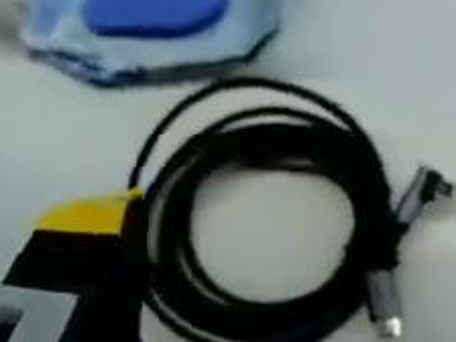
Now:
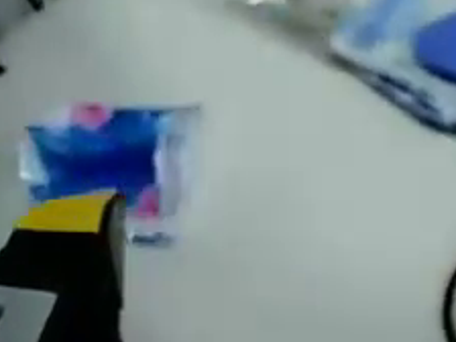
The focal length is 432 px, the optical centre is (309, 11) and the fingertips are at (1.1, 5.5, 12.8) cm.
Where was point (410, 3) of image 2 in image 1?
out of view
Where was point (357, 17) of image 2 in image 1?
[36, 4]
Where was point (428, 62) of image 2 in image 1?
[94, 24]
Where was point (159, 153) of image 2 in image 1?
out of view
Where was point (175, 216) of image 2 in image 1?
out of view
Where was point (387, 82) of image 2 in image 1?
[61, 57]
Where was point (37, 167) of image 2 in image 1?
out of view
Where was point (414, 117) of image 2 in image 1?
[88, 82]
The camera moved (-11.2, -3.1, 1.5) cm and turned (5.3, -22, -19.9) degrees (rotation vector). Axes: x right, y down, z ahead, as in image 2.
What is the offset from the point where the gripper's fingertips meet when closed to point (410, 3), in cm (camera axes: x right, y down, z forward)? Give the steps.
In image 1: out of view, so can't triangulate
Estimated depth ~ 32.1 cm
Right of the camera = (x - centre x) * depth / focal length = (410 - 309) * 32.1 / 432 = 7.5 cm
Down from the camera = (y - centre y) * depth / focal length = (3 - 11) * 32.1 / 432 = -0.6 cm
Offset = (right, down, depth) - fingertips = (7.5, -0.6, 32.1) - (1.1, 5.5, 12.8) = (6.4, -6.1, 19.3) cm
Between the fingers? no
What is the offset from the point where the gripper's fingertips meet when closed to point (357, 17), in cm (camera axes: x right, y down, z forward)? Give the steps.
In image 1: (36, 4)
Lens distortion: too large to triangulate
Estimated depth ~ 31.1 cm
Right of the camera = (x - centre x) * depth / focal length = (357 - 309) * 31.1 / 432 = 3.5 cm
Down from the camera = (y - centre y) * depth / focal length = (17 - 11) * 31.1 / 432 = 0.4 cm
Offset = (right, down, depth) - fingertips = (3.5, 0.4, 31.1) - (1.1, 5.5, 12.8) = (2.4, -5.1, 18.3) cm
Between the fingers? no
